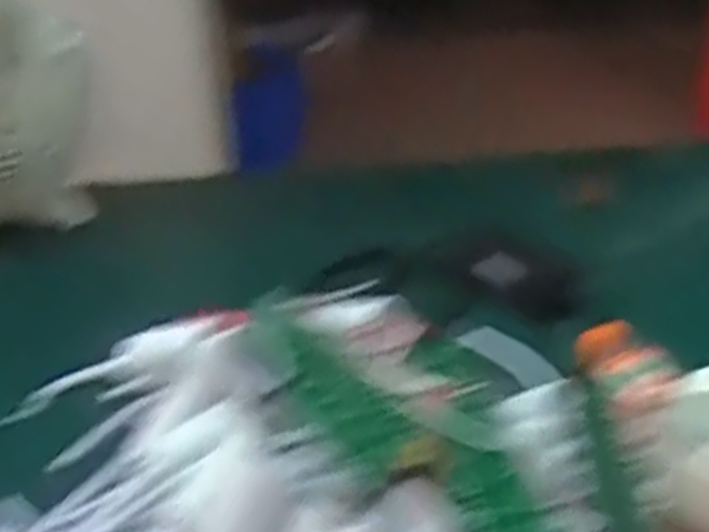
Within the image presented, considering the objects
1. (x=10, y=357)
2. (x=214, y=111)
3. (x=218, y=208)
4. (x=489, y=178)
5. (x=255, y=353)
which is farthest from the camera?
(x=214, y=111)

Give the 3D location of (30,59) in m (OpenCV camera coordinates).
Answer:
(-0.275, -0.180, 0.959)

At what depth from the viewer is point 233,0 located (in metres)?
2.699

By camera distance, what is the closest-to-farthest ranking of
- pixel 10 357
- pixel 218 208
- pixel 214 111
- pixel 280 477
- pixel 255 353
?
pixel 280 477
pixel 255 353
pixel 10 357
pixel 218 208
pixel 214 111

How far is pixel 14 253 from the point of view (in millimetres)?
1099

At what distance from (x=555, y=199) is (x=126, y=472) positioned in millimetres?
603

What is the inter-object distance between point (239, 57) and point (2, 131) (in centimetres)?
189.7

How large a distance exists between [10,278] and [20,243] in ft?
0.160

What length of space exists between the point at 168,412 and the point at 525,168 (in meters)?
0.599

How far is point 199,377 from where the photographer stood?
486 mm

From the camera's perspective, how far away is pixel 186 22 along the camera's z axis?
8.278 feet

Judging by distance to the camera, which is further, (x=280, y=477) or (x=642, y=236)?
(x=642, y=236)

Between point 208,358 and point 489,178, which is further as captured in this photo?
point 489,178

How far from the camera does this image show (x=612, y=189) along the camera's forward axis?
3.368 ft

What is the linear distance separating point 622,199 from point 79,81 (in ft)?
1.806

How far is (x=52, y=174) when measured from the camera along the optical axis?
3.488 ft

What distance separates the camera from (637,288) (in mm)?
998

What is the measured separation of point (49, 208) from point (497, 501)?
0.739 m

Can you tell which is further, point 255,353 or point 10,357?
point 10,357

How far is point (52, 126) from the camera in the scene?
104.2cm

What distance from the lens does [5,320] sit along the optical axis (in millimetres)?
1155

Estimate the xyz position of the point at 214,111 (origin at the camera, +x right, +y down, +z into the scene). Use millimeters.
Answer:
(-348, -398, 2753)

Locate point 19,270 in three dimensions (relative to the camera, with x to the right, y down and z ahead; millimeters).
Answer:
(-334, 4, 1127)
